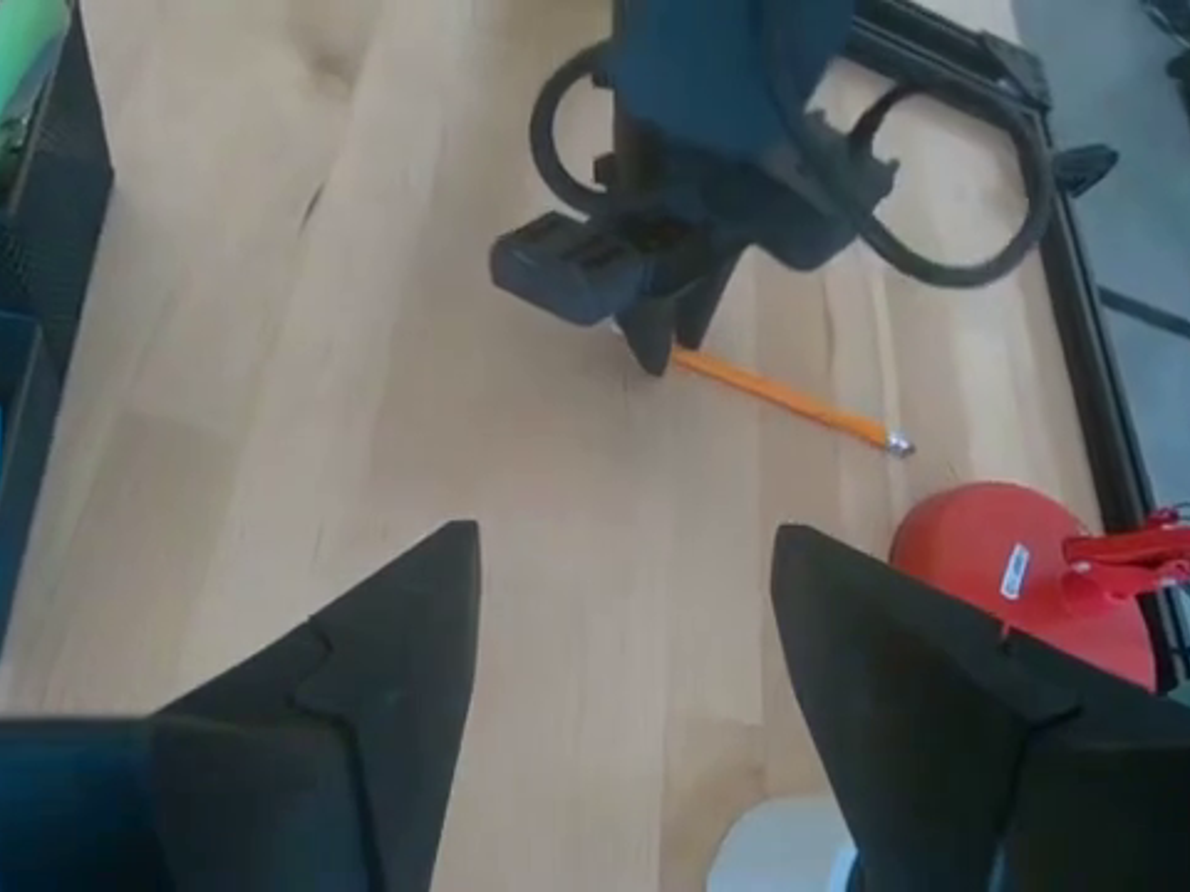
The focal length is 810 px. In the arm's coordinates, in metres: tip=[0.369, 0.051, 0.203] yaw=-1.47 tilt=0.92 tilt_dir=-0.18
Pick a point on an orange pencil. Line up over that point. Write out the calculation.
Orange pencil: at (747, 382)
Going straight down, the gripper lands at: (377, 777)
Gap right in the image: about 0.171 m
Gap up in the image: about 0.201 m
Image right, in the arm's axes = (cos(yaw), sin(yaw)) = (cos(-1.47), sin(-1.47)) = (0.101, -0.995)
Image up, in the arm's axes = (-sin(yaw), cos(yaw)) = (0.995, 0.101)
Move = gap right * image right + gap up * image up = 0.171 * (0.101, -0.995) + 0.201 * (0.995, 0.101) = (0.217, -0.150) m
Target = tip + move = (0.369, 0.051) + (0.217, -0.150) = (0.586, -0.099) m
Length of the move = sqrt(0.217^2 + (-0.150)^2) = 0.264 m
Already lined up (within 0.02 m)? 0.264 >= 0.02, so no
